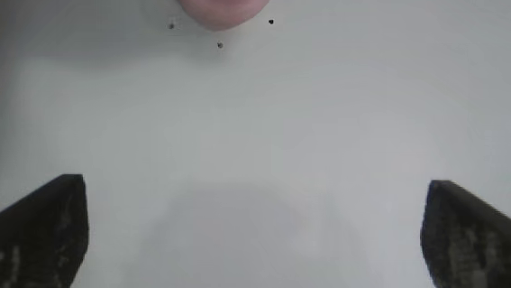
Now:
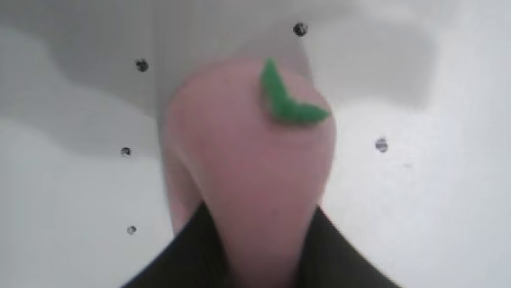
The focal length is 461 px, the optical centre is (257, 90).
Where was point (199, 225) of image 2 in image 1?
on the gripper
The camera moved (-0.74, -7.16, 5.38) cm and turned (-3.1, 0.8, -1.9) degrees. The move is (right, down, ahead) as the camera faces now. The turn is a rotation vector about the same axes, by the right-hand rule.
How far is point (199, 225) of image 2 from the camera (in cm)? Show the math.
In image 1: it moves with the camera, so can't triangulate
Estimated depth ≈ 9.1 cm
